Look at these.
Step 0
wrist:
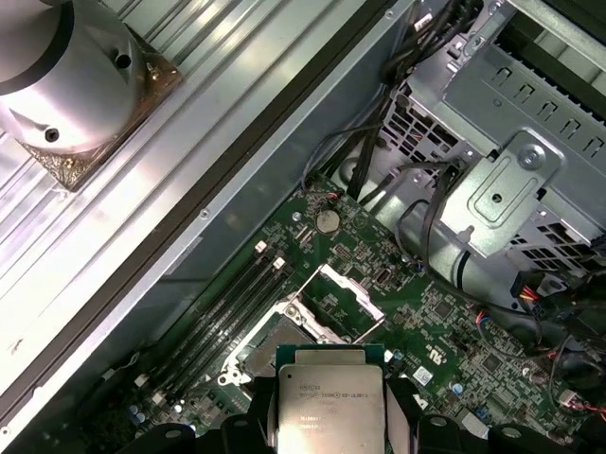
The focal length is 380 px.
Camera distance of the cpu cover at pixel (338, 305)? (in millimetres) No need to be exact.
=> About 320 mm.
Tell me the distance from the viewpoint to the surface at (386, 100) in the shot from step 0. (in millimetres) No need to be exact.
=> About 308 mm.
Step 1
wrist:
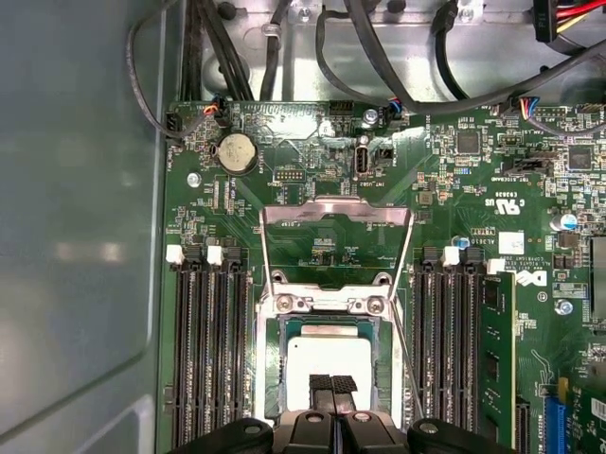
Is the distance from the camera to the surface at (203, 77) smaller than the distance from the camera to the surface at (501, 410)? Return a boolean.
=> False
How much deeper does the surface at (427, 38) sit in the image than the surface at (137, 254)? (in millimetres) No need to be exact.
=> About 33 mm.
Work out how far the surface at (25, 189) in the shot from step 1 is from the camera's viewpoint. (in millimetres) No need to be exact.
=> About 110 mm.
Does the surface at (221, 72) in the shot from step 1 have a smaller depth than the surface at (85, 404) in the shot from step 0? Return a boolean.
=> True
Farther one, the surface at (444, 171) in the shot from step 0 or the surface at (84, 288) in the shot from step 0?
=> The surface at (84, 288) in the shot from step 0.
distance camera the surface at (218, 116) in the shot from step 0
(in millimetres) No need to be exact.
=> About 366 mm.
